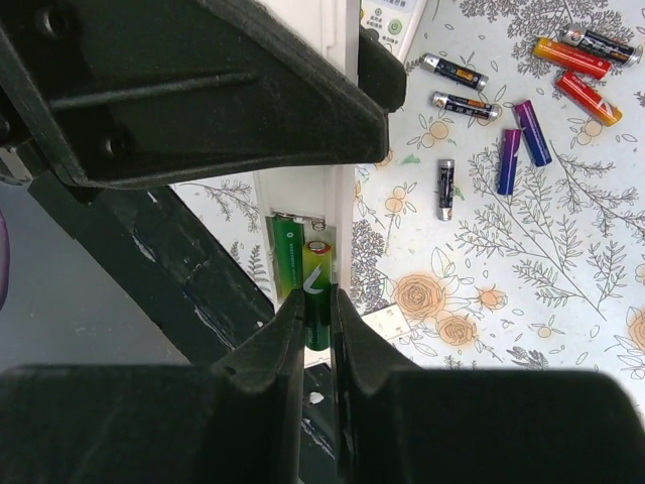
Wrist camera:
Between the surface at <540, 54> and the surface at <549, 323>, how much farther out is the latter (inches)?
Depth difference is 2.4 inches.
Report the depth value at the surface at <502, 118>. (in inches)
10.2 inches.
i need the depth for the surface at <341, 100>
(in inches)
3.6 inches or so.
The surface at <324, 226> or the surface at <584, 22>, which one's closer?
The surface at <324, 226> is in front.
